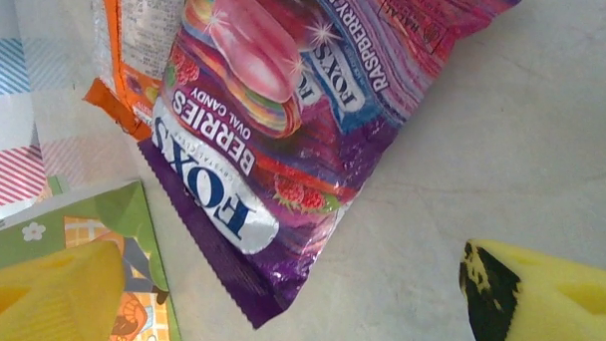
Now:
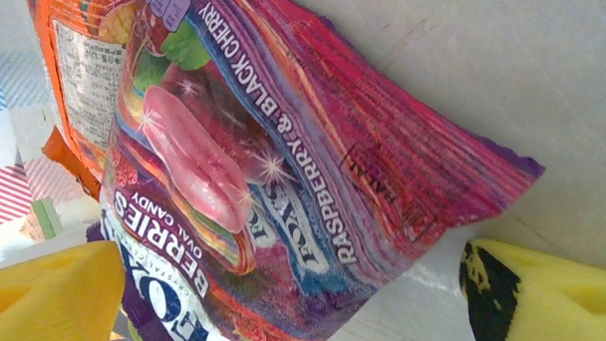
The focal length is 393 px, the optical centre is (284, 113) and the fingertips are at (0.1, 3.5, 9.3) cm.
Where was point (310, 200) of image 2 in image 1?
[352, 51]
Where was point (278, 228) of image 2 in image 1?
[323, 84]
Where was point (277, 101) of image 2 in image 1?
out of view
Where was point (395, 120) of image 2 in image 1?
out of view
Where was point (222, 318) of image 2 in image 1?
[265, 187]
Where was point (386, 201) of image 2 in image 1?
[411, 31]
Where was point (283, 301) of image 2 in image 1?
[323, 147]
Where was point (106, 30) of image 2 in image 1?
out of view
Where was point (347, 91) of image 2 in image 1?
out of view
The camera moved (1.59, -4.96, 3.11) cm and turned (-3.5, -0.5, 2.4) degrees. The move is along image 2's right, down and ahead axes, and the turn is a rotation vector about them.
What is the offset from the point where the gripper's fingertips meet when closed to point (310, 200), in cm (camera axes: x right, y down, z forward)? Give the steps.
Match in image 1: (352, 51)
Lens distortion: small
With the camera's turn undone = (352, 51) rotated by (3.5, 0.5, -2.4) degrees = (353, 23)
Shift in y = 23 - 200 = -177 px
Pixels from centre = 23 - 113 = -90 px
Depth = (focal length × move down - pixels from centre × move ahead) / shift = (393 × (-4.96) - (-90) × 3.11) / (-177) = (-1949.28 - (-279.9)) / (-177) = -1669.38 / (-177) = 9.4 cm
Right of the camera = (x - centre x) × depth / focal length = (310 - 284) × 9.4 / 393 = 0.6 cm
Down from the camera = (y - centre y) × depth / focal length = (200 - 113) × 9.4 / 393 = 2.1 cm
Offset = (right, down, depth) - fingertips = (0.6, 2.1, 9.4) - (0.1, 3.5, 9.3) = (0.5, -1.4, 0.1) cm
Between the fingers? maybe
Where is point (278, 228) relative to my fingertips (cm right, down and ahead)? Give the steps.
Match in image 1: (323, 84)
Lens distortion: small
With the camera's turn undone = (323, 84) rotated by (3.5, 0.5, -2.4) degrees = (325, 58)
Shift in y = 58 - 228 = -170 px
Pixels from centre = 58 - 113 = -55 px
Depth = (focal length × move down - pixels from centre × move ahead) / shift = (393 × (-4.96) - (-55) × 3.11) / (-170) = (-1949.28 - (-171.05)) / (-170) = -1778.23 / (-170) = 10.5 cm
Right of the camera = (x - centre x) × depth / focal length = (278 - 284) × 10.5 / 393 = -0.2 cm
Down from the camera = (y - centre y) × depth / focal length = (228 - 113) × 10.5 / 393 = 3.1 cm
Offset = (right, down, depth) - fingertips = (-0.2, 3.1, 10.5) - (0.1, 3.5, 9.3) = (-0.3, -0.4, 1.2) cm
Between the fingers? maybe
